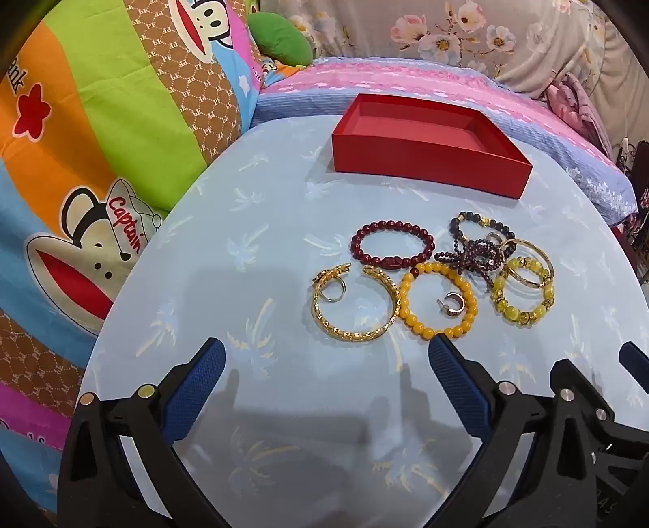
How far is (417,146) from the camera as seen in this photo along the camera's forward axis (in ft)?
0.744

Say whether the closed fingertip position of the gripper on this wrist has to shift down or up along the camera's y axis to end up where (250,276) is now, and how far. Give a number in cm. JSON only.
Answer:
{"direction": "up", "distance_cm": 2.4}

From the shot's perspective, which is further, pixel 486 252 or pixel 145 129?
pixel 145 129

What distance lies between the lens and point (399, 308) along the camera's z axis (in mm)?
162

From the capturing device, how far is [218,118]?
1.124 feet

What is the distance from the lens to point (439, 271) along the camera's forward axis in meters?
0.181

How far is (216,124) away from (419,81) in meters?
0.632

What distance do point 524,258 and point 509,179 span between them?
0.111m

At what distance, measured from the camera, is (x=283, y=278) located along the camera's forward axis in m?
0.189

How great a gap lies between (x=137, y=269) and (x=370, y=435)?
0.258 m

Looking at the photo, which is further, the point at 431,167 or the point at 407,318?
the point at 431,167

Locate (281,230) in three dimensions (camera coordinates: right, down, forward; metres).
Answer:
(-0.039, -0.030, 0.223)

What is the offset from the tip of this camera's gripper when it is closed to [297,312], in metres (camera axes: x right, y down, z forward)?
(-0.019, -0.001, 0.039)

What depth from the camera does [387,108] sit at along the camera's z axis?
0.393 metres

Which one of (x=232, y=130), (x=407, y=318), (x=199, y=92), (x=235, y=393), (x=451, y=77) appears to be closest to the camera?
(x=235, y=393)

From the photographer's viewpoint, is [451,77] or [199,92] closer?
[199,92]

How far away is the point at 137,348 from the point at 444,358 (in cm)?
21.4

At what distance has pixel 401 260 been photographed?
185 millimetres

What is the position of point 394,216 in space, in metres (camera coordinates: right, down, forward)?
(0.065, -0.044, 0.224)

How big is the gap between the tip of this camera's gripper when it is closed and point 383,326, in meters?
0.045

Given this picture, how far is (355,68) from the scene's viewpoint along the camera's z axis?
2.426 ft

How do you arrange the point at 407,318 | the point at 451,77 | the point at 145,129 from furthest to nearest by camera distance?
the point at 451,77 > the point at 145,129 > the point at 407,318

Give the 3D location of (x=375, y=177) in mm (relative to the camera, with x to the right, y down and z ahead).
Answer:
(57, -97, 267)

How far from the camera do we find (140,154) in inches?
9.14

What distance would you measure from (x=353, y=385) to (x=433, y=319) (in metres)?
0.070

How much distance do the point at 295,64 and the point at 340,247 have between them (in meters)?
0.932

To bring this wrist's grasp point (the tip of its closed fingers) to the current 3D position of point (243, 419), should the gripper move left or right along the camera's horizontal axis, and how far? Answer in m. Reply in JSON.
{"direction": "left", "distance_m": 0.049}
